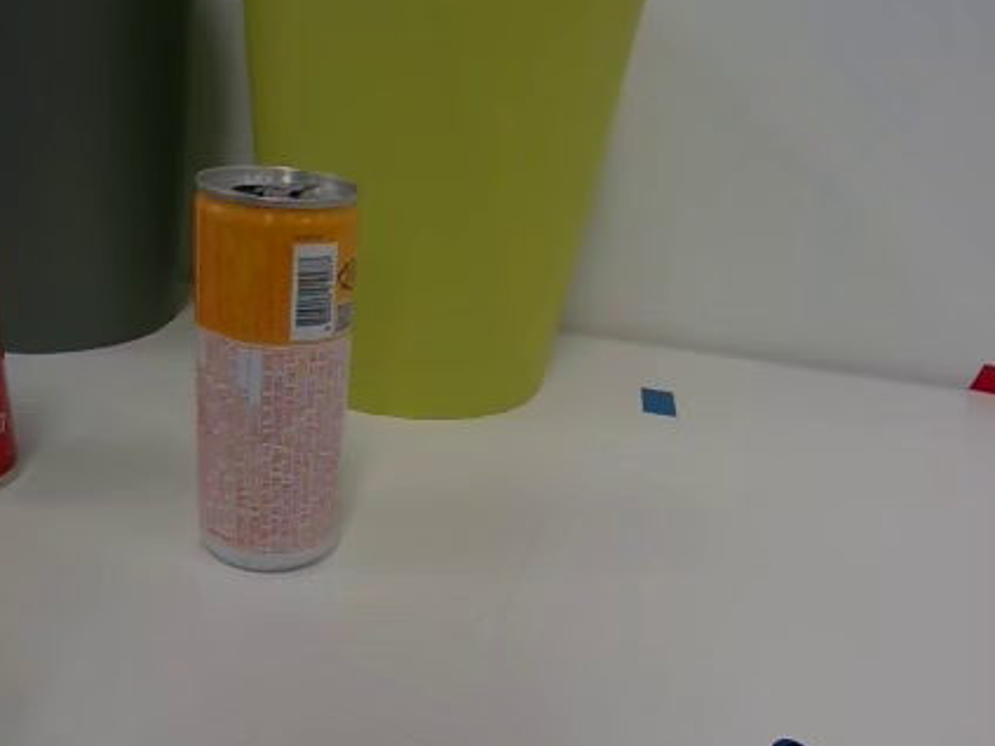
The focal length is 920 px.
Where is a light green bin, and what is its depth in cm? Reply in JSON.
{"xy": [444, 137], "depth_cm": 39.5}
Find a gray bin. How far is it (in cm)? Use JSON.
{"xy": [22, 90], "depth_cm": 42.0}
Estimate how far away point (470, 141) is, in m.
0.398
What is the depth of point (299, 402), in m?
0.304
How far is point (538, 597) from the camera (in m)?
0.342
